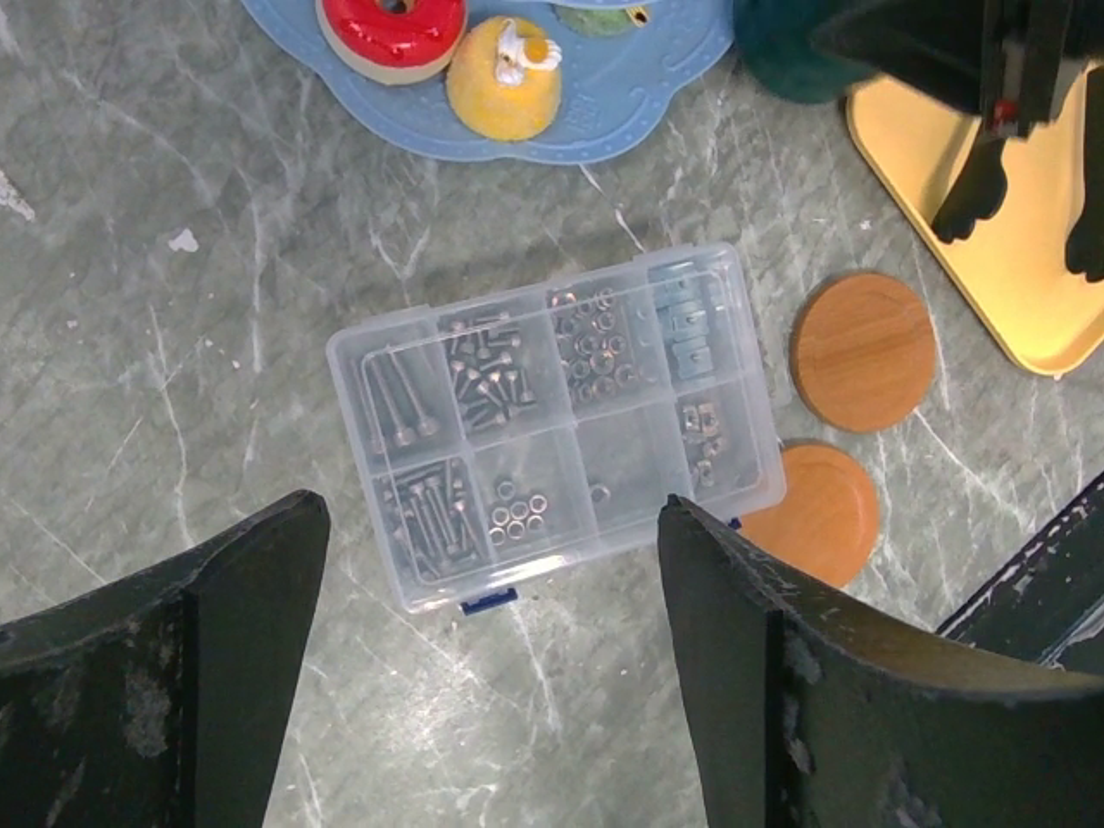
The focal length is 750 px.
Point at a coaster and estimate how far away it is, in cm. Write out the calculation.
Location: (863, 344)
Edge pixels: (839, 279), (888, 425)
Size in pixels = √((888 − 839)² + (425 − 279)²) = 154 px
Actual size ≈ 8.9 cm
Depth = focal length × actual size ÷ size in pixels = 750 × 8.9 ÷ 154 = 43.3 cm
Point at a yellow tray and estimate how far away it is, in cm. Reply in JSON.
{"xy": [1051, 314], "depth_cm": 44.7}
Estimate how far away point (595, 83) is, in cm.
38.1
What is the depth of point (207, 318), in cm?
35.6
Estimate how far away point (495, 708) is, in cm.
39.8
